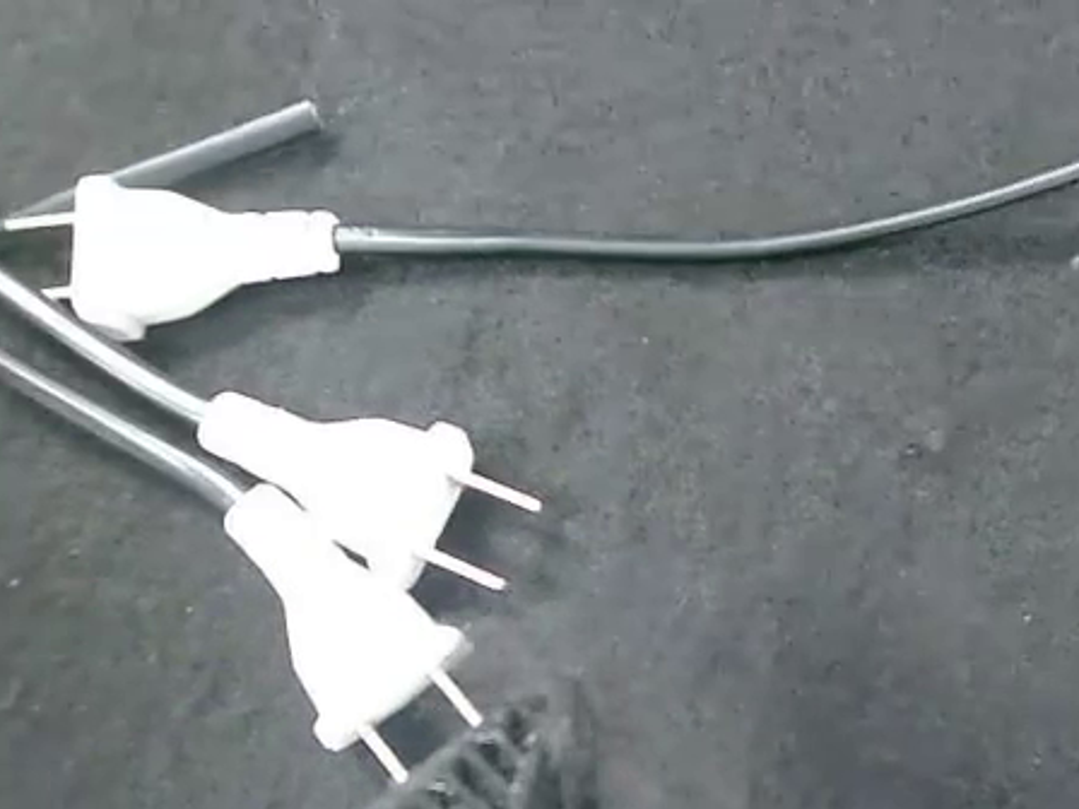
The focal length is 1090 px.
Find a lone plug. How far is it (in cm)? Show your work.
Position in the image: (164, 254)
Endpoints: (160, 323), (180, 197)
Size in pixels = sqrt((180 - 160)^2 + (323 - 197)^2) = 128 px
Actual size: about 2.0 cm
Distance = focal length * actual size / size in pixels = 1090 * 2.0 / 128 = 17.0 cm
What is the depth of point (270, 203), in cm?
18.0
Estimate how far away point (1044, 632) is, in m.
0.158
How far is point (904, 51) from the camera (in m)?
0.178
